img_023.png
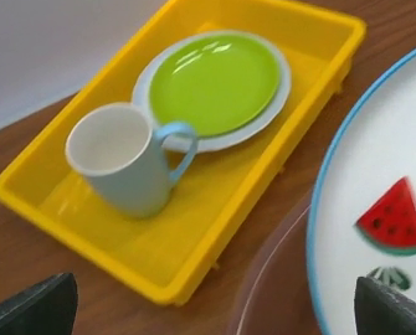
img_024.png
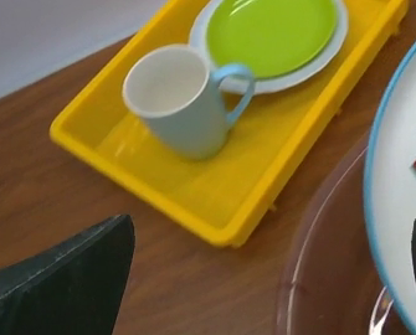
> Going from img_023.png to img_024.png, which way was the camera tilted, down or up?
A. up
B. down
B
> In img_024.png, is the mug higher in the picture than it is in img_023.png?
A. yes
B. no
A
